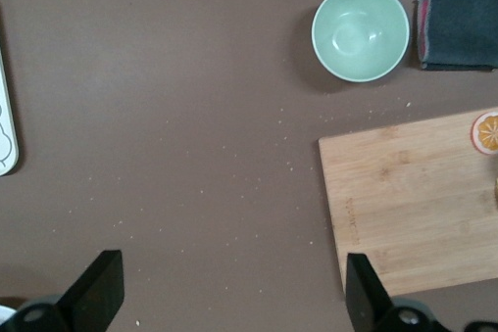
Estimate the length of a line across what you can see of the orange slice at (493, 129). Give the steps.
True size ~ 5.7 cm
Edge pixels: (493, 112), (493, 154)
Size in the image = 154 - 112 = 42 px
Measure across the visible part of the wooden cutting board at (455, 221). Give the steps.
True size ~ 23.6 cm
Edge pixels: (438, 118), (466, 282)
Size in the image = sqrt((466 - 438)**2 + (282 - 118)**2) = 166 px
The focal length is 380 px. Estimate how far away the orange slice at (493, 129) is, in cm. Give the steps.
Distance from the camera = focal length * true size / size in the image = 380 * 5.7 / 42 = 51.6 cm
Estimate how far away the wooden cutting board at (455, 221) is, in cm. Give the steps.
Distance from the camera = focal length * true size / size in the image = 380 * 23.6 / 166 = 54.0 cm
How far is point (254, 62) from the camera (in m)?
0.523
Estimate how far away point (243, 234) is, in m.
0.543
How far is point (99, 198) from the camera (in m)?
0.543
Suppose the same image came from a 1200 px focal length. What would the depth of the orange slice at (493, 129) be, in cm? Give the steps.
Distance from the camera = focal length * true size / size in the image = 1200 * 5.7 / 42 = 162.9 cm
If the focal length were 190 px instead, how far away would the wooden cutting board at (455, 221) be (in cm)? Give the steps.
Distance from the camera = focal length * true size / size in the image = 190 * 23.6 / 166 = 27.0 cm
